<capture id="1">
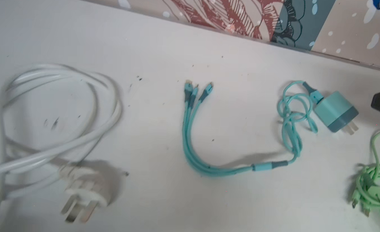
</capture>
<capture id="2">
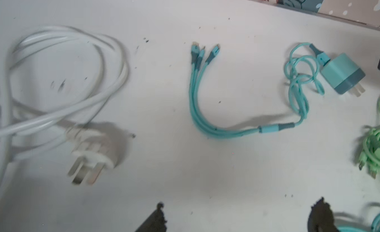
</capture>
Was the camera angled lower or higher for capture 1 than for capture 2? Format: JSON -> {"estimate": "higher"}
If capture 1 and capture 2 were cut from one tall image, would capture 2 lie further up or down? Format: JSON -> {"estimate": "down"}
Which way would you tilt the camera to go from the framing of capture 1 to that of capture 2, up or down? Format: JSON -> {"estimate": "down"}
